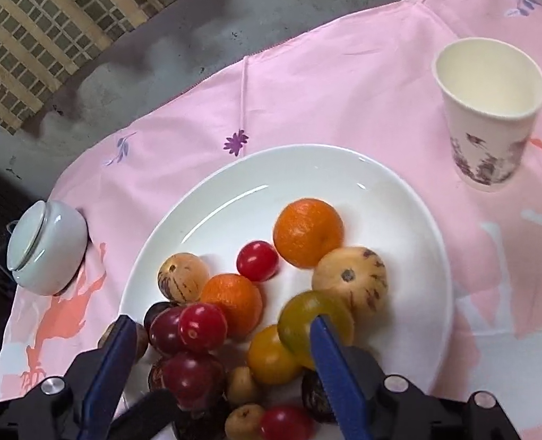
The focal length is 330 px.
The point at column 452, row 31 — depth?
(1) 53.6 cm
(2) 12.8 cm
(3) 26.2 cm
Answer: (3)
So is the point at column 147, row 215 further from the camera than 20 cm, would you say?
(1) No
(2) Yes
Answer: (2)
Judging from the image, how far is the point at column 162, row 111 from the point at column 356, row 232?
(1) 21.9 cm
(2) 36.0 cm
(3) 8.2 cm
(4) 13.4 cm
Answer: (2)
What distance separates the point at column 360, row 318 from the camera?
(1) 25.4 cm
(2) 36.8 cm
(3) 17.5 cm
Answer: (3)
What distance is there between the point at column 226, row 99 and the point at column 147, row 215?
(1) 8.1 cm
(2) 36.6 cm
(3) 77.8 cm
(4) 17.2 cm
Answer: (4)
